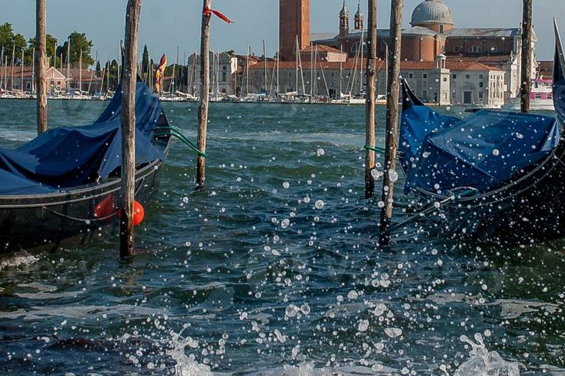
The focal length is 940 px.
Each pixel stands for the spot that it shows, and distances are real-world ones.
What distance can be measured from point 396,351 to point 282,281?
2.45 m

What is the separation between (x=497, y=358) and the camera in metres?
5.66

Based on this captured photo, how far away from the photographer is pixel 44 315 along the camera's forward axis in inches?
272

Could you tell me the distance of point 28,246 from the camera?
8.81 meters

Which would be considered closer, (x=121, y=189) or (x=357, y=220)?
(x=121, y=189)

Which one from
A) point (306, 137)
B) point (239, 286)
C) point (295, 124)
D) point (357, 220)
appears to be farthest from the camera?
point (295, 124)

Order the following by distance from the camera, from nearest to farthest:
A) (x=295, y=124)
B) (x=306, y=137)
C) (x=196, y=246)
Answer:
(x=196, y=246) → (x=306, y=137) → (x=295, y=124)

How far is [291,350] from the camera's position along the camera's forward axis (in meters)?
5.95

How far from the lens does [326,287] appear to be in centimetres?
802

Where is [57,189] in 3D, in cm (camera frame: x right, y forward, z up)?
(-211, 901, -1)

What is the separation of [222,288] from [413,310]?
1.70 meters

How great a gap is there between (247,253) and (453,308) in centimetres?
298

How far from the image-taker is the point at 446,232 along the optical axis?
10.4 m

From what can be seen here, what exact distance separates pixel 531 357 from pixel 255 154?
17.8 m

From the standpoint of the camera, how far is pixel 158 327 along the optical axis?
21.6 feet

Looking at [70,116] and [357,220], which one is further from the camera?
[70,116]

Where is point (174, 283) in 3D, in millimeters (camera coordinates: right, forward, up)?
(-919, 8203, -806)

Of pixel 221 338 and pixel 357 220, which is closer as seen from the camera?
pixel 221 338

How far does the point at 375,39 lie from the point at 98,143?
5.56 meters

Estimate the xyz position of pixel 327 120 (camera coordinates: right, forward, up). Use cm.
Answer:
(237, 4954, 355)

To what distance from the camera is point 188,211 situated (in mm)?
12851

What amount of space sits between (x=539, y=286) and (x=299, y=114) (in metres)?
51.9

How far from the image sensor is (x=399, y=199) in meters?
14.3
